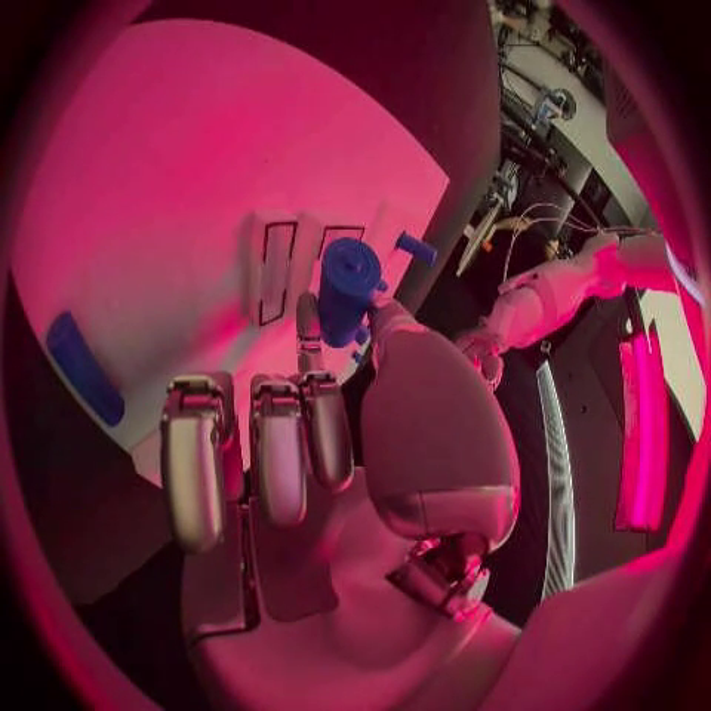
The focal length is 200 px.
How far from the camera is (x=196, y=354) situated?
10.1 cm

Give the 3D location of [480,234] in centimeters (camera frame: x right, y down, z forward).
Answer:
(104.0, -77.6, 128.1)

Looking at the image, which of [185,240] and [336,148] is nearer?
[185,240]

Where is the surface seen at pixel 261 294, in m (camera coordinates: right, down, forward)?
(-0.050, -0.028, 0.105)

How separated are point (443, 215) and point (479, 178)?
0.618 ft

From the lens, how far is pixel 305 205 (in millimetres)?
103

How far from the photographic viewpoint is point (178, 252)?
0.06 meters

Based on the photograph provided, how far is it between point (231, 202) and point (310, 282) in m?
0.06

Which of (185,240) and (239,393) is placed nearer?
(185,240)

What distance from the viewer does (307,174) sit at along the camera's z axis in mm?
90

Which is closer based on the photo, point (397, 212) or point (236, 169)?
point (236, 169)

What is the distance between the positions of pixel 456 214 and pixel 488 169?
0.550ft

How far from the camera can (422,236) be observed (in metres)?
0.28

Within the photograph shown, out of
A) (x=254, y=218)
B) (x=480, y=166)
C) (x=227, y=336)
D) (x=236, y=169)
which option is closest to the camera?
(x=236, y=169)

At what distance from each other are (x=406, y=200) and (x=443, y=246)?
33.7 cm

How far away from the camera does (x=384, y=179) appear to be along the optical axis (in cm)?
13.7

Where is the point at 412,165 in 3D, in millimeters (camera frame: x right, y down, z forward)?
(58, -143, 149)

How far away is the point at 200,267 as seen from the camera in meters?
0.08

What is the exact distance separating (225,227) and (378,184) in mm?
117

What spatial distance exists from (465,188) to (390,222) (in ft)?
0.94

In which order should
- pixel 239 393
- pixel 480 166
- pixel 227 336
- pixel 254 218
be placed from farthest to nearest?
pixel 480 166 > pixel 239 393 > pixel 227 336 > pixel 254 218

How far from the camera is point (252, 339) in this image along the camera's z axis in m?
0.14

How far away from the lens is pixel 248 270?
100 mm
